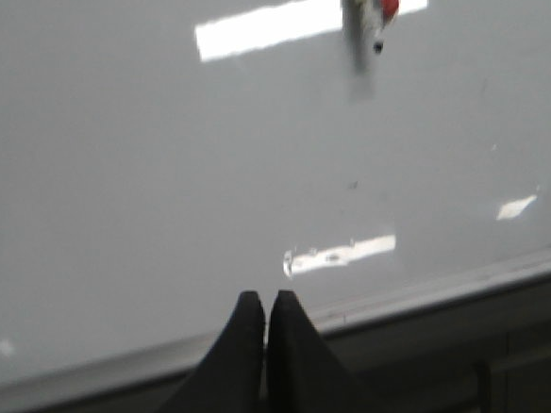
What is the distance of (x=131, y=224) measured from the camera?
0.302 meters

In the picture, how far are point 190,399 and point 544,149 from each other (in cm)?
35.1

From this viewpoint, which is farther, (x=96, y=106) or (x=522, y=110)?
(x=522, y=110)

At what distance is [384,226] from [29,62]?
0.270 meters

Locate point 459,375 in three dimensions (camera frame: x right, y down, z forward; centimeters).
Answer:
(14.9, 13.7, 38.8)

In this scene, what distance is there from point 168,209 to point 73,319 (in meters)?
0.087

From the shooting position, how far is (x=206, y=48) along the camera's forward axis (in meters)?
0.335

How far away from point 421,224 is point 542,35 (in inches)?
7.40

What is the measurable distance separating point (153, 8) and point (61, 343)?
238 mm

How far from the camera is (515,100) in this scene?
1.149ft

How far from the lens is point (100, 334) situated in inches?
11.27

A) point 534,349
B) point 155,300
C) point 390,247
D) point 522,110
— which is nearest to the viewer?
point 155,300

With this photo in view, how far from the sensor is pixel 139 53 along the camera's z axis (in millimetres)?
329

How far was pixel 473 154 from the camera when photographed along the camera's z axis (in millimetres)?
337

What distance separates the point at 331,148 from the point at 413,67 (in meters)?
0.092

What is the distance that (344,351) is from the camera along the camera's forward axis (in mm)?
320

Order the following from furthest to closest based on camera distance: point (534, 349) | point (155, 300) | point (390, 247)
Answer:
point (534, 349), point (390, 247), point (155, 300)

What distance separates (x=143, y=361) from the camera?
283 mm

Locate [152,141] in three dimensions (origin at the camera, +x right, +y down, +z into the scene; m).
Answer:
(-0.084, -0.044, 0.316)

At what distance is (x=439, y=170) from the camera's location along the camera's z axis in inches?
13.05

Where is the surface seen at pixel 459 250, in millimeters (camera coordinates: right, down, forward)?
(124, 30, 320)

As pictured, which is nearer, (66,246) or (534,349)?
(66,246)

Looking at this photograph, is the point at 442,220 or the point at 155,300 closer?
the point at 155,300
